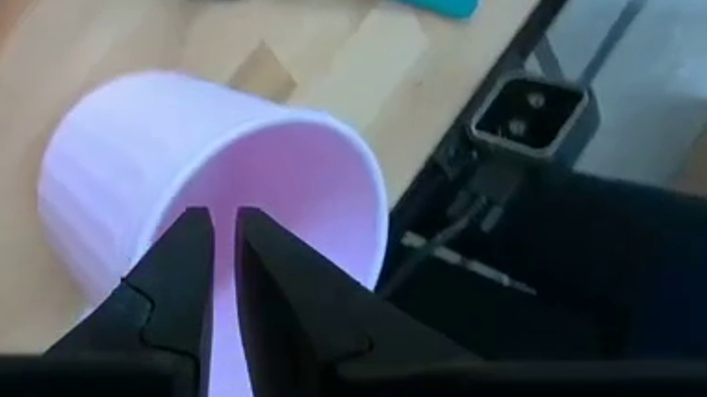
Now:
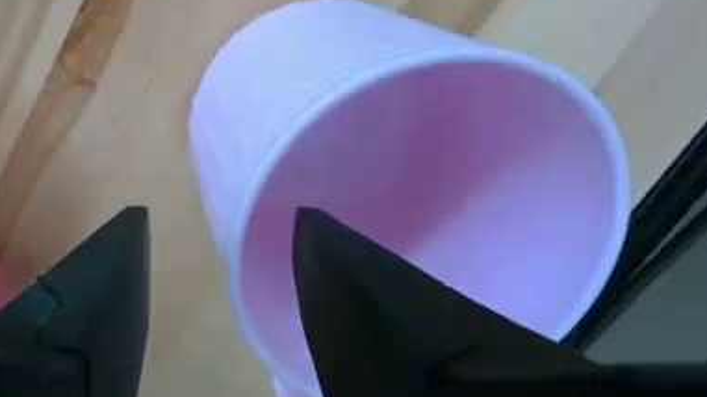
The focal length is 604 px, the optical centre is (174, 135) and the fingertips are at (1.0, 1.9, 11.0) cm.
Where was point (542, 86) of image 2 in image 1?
[345, 147]
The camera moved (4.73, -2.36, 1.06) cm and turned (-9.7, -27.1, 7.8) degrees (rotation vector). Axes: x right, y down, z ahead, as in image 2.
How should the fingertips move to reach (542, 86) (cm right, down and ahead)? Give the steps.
Same point in image 1: (345, 147)
Lens distortion: small
With the camera's turn undone = (345, 147) rotated by (9.7, 27.1, -7.8) degrees = (734, -26)
Disparity in x = 734 - 542 = 192 px
Pixels from centre = 734 - 174 = 560 px
Depth = (focal length * move right - pixels from centre * move ahead) / disparity = (604 * 4.73 - 560 * 1.06) / 192 = (2856.92 - 593.6) / 192 = 2263.32 / 192 = 11.8 cm
Right of the camera = (x - centre x) * depth / focal length = (542 - 174) * 11.8 / 604 = 7.2 cm
Down from the camera = (y - centre y) * depth / focal length = (86 - 135) * 11.8 / 604 = -1.0 cm
From the fingertips = (right, down, depth) - fingertips = (7.2, -1.0, 11.8) - (1.0, 1.9, 11.0) = (6.2, -2.9, 0.8) cm
Is that point where the fingertips would close? no
